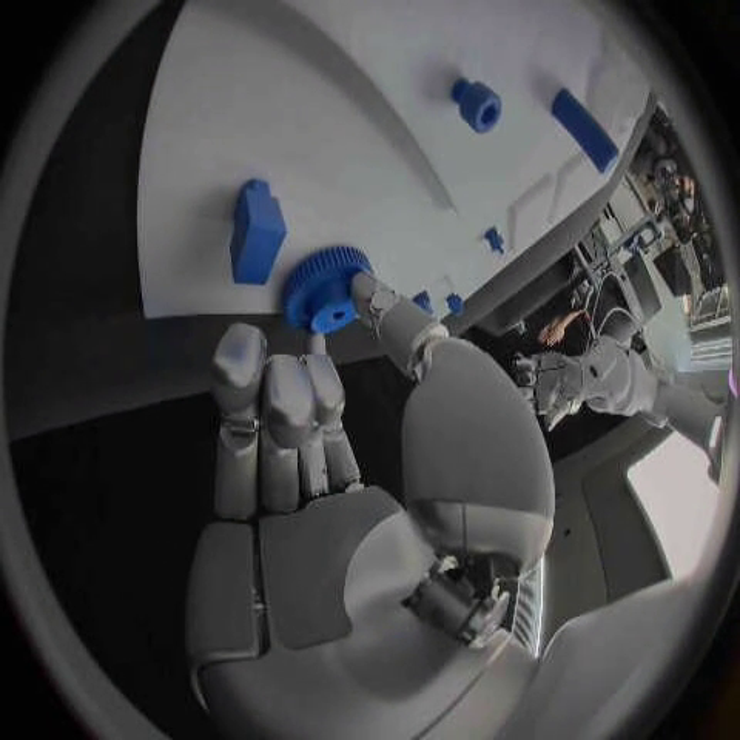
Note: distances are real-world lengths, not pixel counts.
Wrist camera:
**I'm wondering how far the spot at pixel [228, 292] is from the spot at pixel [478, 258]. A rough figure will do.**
25 cm.

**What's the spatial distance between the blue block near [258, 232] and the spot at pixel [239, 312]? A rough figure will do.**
8 cm.

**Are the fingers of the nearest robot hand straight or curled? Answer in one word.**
Curled

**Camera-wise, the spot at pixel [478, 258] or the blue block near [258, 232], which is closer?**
The blue block near [258, 232].

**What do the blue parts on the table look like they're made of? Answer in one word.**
Plastic

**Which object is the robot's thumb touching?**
The thumb is touching the round blue gear at the edge of the table.

